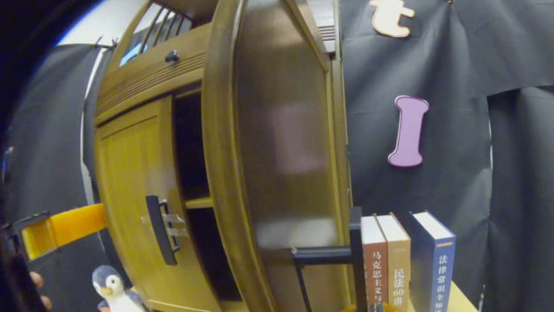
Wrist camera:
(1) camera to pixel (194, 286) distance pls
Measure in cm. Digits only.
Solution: 43.4
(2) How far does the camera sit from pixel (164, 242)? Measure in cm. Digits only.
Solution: 40.6
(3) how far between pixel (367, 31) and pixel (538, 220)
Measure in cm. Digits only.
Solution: 103.3
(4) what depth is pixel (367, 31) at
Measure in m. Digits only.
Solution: 0.904
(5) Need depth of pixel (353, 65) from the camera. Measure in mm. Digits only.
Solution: 925
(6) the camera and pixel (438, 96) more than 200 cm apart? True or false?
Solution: false
